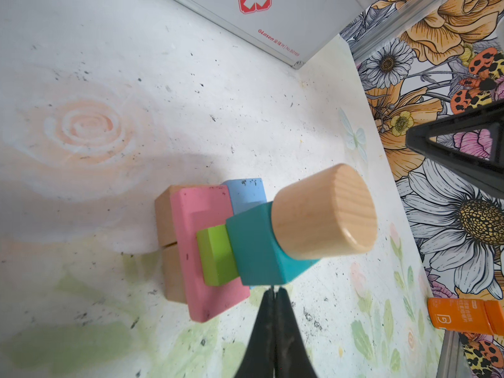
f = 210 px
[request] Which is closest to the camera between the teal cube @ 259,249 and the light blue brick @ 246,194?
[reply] The teal cube is closest.
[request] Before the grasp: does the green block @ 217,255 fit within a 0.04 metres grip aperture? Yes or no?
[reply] Yes.
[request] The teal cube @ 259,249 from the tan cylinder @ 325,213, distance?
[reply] Straight line: 0.035 metres.
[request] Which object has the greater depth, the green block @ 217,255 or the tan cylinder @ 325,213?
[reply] The green block.
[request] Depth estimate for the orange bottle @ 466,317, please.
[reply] Close to 0.385 metres.
